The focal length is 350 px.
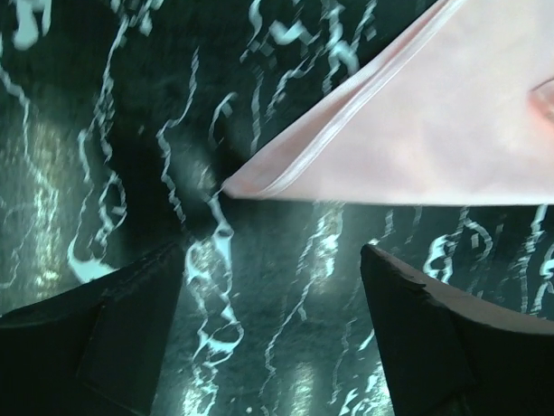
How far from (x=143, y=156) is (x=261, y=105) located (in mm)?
63

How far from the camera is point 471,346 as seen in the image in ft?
0.236

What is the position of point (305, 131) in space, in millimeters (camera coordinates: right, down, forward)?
(15, -41, 190)

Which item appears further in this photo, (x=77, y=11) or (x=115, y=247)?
(x=115, y=247)

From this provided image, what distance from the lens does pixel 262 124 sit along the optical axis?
7.15 inches

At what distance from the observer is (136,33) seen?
0.152m

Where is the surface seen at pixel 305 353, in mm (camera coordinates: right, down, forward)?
(19, 95, 229)

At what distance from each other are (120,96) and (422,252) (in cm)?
20.7

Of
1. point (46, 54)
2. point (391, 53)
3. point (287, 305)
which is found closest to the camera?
point (46, 54)

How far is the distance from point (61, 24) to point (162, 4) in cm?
4.1

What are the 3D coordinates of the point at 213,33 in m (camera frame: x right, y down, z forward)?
(-0.029, -0.081, 0.163)

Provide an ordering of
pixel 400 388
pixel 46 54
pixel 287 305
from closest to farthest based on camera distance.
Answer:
pixel 400 388 → pixel 46 54 → pixel 287 305

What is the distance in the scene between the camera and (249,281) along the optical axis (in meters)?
0.201

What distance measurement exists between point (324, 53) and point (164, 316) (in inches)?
5.84

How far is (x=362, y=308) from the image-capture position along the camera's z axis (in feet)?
0.775

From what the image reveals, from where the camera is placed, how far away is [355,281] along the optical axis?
0.228 meters

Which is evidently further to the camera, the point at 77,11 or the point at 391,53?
the point at 391,53

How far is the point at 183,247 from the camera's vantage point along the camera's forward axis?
0.599ft

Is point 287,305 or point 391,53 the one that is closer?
point 391,53

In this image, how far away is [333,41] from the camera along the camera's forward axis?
18.4 cm

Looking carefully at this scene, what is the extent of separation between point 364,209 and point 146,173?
0.127m

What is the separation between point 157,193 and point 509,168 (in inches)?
9.08

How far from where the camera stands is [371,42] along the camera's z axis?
192mm
